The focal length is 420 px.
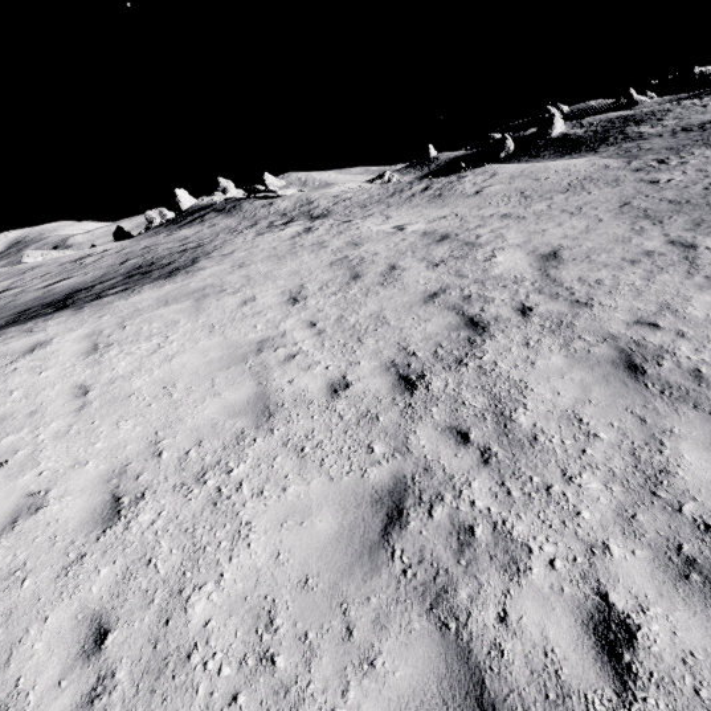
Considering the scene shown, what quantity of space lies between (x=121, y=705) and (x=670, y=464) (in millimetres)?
5452

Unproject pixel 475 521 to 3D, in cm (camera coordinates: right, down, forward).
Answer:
(118, 161, 432)

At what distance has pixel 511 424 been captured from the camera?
5434mm

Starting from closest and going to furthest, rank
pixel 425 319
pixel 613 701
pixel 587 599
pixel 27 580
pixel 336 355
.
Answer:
pixel 613 701
pixel 587 599
pixel 27 580
pixel 336 355
pixel 425 319

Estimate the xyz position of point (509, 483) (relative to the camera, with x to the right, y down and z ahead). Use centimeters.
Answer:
(163, 135, 466)

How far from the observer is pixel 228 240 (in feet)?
63.9

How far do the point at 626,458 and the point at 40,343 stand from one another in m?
9.65

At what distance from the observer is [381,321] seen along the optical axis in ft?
27.7

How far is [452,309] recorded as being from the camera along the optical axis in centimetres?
857

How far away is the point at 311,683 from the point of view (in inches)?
131

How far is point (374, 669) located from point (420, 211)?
20.7m

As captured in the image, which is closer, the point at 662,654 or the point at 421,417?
the point at 662,654

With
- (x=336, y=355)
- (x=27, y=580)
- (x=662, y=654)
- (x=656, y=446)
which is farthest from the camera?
(x=336, y=355)

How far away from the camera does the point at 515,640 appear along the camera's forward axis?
3416mm

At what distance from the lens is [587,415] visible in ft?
17.9

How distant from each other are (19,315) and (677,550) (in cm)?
1486

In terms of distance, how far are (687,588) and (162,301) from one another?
402 inches

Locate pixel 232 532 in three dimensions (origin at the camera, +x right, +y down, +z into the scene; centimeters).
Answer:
(-127, 181, 443)

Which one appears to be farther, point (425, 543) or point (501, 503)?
point (501, 503)

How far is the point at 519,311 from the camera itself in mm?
8194

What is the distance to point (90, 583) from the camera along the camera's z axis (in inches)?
160

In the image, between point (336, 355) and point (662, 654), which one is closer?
point (662, 654)

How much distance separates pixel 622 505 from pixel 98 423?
6606 millimetres
